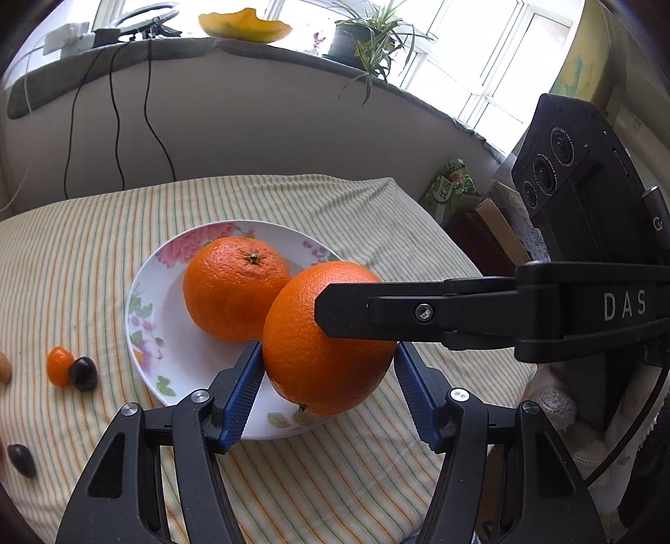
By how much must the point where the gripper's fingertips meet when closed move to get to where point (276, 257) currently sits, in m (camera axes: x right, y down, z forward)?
(-0.036, -0.049, 0.037)

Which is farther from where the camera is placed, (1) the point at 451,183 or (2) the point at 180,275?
(1) the point at 451,183

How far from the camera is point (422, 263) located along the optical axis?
1.091 feet

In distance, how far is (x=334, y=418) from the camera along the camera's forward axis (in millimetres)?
163

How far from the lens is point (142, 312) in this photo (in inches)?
5.37

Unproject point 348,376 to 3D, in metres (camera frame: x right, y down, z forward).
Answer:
(0.007, 0.037, 0.094)

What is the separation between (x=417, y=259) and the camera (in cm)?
33.7

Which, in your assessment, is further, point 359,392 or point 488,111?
point 488,111

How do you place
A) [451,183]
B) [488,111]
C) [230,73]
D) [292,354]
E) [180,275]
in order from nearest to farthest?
[292,354] < [180,275] < [230,73] < [451,183] < [488,111]

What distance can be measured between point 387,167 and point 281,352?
0.676 metres

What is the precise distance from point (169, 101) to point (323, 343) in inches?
17.85

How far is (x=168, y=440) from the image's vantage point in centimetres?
5.7

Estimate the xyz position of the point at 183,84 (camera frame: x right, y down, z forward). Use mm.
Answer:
(-239, -316, 277)

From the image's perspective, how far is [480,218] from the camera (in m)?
0.711

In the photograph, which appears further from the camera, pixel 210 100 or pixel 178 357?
pixel 210 100

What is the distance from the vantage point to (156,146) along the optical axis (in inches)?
13.24

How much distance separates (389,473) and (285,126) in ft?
1.803

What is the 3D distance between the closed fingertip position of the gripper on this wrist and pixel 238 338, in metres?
0.059

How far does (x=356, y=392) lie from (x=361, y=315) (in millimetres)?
39

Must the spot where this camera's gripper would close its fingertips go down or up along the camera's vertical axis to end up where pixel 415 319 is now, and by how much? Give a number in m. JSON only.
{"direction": "up", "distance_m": 0.023}

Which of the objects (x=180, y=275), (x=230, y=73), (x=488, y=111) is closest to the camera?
(x=180, y=275)

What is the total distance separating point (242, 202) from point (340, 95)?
34.4 cm

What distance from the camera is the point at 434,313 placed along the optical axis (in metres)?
0.068

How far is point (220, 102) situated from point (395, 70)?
4.312 feet

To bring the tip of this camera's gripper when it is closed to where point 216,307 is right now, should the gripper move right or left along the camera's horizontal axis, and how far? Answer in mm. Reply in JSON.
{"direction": "left", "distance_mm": 65}

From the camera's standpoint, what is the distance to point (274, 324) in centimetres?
10.4

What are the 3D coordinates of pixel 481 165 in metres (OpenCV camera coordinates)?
(0.602, -0.452, 0.831)
